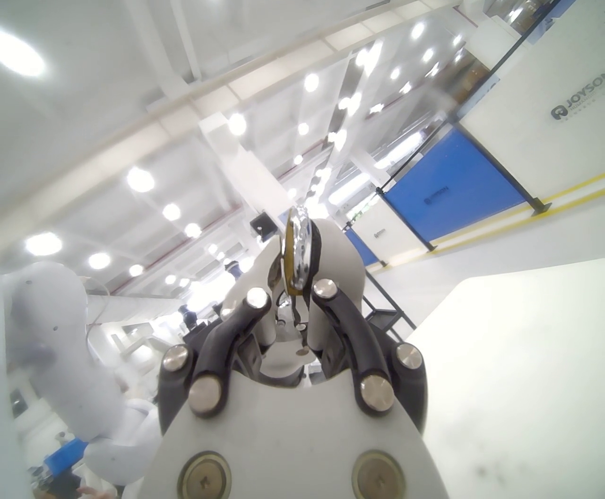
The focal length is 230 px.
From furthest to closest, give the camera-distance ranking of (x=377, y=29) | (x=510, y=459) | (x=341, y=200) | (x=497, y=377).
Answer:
1. (x=341, y=200)
2. (x=377, y=29)
3. (x=497, y=377)
4. (x=510, y=459)

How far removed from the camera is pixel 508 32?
382.7cm

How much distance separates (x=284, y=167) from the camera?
5.394m

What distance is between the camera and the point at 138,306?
5591 mm

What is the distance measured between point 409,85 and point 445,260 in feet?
15.679

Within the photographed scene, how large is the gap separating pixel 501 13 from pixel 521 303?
6.879 m

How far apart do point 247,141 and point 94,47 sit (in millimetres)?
2303

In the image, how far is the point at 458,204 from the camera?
2.549m

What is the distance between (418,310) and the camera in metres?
2.218

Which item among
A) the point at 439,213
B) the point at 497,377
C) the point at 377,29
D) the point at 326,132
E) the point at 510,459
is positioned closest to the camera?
the point at 510,459

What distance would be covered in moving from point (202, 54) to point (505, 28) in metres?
5.609

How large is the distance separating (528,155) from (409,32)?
3811 mm

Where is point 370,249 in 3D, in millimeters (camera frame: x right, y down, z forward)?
(1366, 176, 4383)

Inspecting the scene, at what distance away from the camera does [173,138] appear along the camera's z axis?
109.02 inches

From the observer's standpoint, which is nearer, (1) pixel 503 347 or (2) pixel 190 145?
(1) pixel 503 347

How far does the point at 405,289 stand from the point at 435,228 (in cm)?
94.9

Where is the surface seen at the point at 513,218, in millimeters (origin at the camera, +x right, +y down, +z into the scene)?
(2062, -213, 2097)

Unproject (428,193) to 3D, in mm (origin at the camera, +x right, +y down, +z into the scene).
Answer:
(1597, -579, 2789)

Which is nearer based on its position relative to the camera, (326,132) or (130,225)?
(130,225)

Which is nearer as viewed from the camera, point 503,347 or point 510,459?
point 510,459

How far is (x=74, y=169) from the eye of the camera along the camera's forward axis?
2.511 m

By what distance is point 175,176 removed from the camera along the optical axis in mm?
3781

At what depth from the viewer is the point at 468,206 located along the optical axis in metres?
2.467
